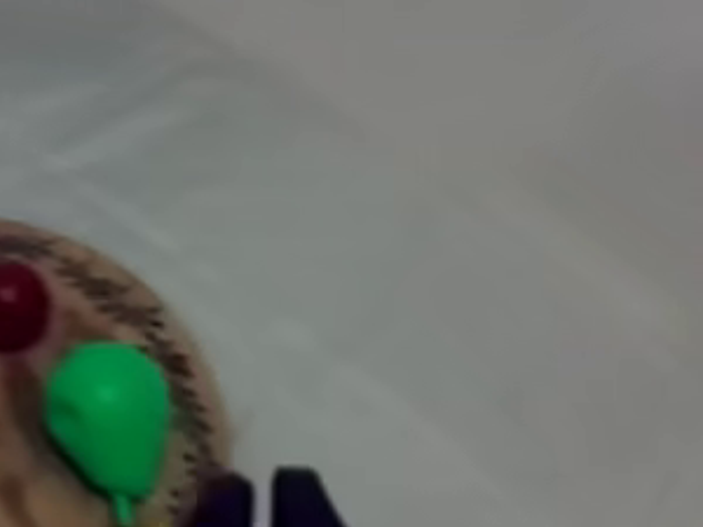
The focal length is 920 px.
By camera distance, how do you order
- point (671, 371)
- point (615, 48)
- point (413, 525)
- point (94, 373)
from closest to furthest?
point (94, 373), point (413, 525), point (615, 48), point (671, 371)

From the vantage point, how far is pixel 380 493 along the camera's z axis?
1.637 ft

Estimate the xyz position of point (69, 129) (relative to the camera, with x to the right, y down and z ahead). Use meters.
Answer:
(-0.199, -0.095, 0.618)

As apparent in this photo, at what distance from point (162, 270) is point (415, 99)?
9.11 inches

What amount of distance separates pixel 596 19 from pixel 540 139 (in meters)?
0.099

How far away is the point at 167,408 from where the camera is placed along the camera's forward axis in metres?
0.462

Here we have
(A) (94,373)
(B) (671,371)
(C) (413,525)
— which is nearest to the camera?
(A) (94,373)

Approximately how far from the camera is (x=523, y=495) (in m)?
0.521

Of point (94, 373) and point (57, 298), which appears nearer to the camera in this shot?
point (94, 373)

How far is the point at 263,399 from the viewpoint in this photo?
520 millimetres

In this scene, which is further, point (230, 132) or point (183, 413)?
point (230, 132)

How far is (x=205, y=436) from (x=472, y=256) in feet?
0.790

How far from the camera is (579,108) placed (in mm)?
599

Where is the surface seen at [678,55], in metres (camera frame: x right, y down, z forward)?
(0.210, -0.134, 0.546)

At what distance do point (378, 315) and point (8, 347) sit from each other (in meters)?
0.230

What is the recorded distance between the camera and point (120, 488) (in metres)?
0.439

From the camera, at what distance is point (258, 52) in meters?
0.711

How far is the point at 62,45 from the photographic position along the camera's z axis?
0.675m

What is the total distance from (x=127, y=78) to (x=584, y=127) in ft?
1.100

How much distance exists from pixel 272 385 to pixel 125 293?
0.104 m

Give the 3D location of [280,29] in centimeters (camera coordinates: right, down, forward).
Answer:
(-5.5, -18.4, 69.7)

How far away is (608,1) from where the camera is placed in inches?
21.82

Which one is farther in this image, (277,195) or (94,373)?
(277,195)
